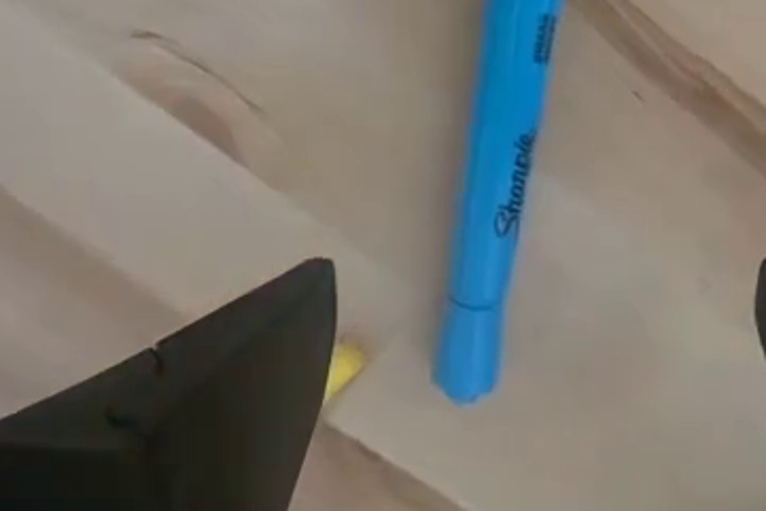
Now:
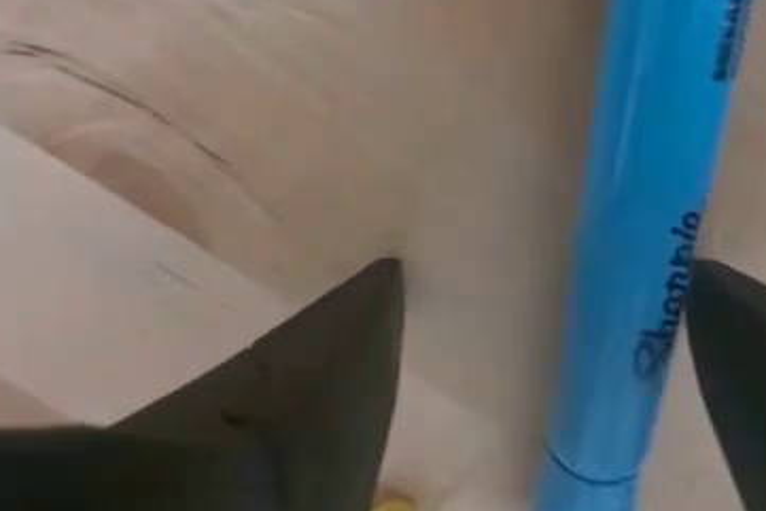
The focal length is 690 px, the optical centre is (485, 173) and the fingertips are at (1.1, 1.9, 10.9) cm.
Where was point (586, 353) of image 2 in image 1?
[465, 222]
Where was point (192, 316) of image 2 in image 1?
[233, 212]
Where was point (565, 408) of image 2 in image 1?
[454, 263]
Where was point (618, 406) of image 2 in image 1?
[485, 255]
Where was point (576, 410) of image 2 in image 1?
[459, 261]
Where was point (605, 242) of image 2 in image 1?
[479, 151]
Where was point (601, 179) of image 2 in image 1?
[477, 117]
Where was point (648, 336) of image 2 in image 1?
[502, 208]
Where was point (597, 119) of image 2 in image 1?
[475, 86]
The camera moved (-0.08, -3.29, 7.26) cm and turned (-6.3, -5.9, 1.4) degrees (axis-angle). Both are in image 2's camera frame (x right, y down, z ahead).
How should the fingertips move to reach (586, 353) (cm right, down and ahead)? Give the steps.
Same point in image 1: (465, 222)
Lens distortion: small
Without the rotation = (465, 222) rotated by (6.3, 5.9, -1.4) degrees = (536, 146)
Shift in y = 146 − 353 = -207 px
Pixels from centre = 146 − 173 = -27 px
Depth = (focal length × move down − pixels from centre × move ahead) / shift = (690 × (-3.29) − (-27) × 7.26) / (-207) = (-2270.1 − (-196.02)) / (-207) = -2074.08 / (-207) = 10.0 cm
Right of the camera = (x − centre x) × depth / focal length = (586 − 485) × 10.0 / 690 = 1.5 cm
Down from the camera = (y − centre y) × depth / focal length = (353 − 173) × 10.0 / 690 = 2.6 cm
From the fingertips = (right, down, depth) − fingertips = (1.5, 2.6, 10.0) − (1.1, 1.9, 10.9) = (0.4, 0.7, -0.9) cm
Between the fingers? yes
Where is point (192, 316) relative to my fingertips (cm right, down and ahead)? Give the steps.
Same point in image 1: (233, 212)
Lens distortion: small
Without the rotation = (233, 212) rotated by (6.3, 5.9, -1.4) degrees = (311, 141)
Shift in y = 141 − 316 = -175 px
Pixels from centre = 141 − 173 = -32 px
Depth = (focal length × move down − pixels from centre × move ahead) / shift = (690 × (-3.29) − (-32) × 7.26) / (-175) = (-2270.1 − (-232.32)) / (-175) = -2037.78 / (-175) = 11.6 cm
Right of the camera = (x − centre x) × depth / focal length = (192 − 485) × 11.6 / 690 = -4.9 cm
Down from the camera = (y − centre y) × depth / focal length = (316 − 173) × 11.6 / 690 = 2.4 cm
From the fingertips = (right, down, depth) − fingertips = (-4.9, 2.4, 11.6) − (1.1, 1.9, 10.9) = (-6.0, 0.5, 0.7) cm
Between the fingers? no
